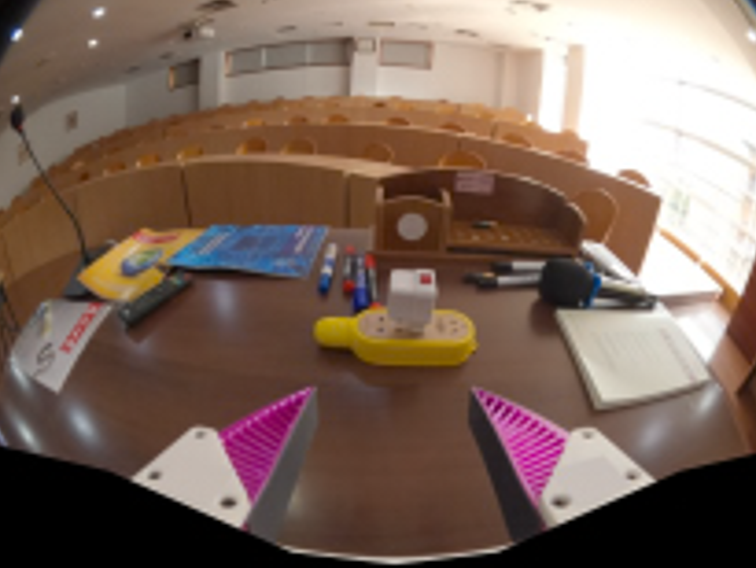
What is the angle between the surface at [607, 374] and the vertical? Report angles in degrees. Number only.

88

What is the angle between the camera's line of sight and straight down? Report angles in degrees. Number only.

57

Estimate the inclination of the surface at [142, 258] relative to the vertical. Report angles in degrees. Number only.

85

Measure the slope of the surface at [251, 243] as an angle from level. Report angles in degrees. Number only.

3

